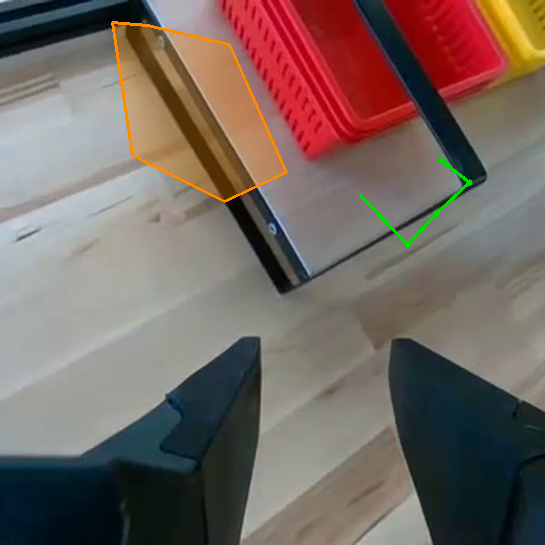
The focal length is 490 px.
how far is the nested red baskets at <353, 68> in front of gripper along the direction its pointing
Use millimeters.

About 194 millimetres.

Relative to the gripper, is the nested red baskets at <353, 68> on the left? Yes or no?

No.

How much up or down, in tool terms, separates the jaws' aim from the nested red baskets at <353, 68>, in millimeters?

Up: 71 millimetres.

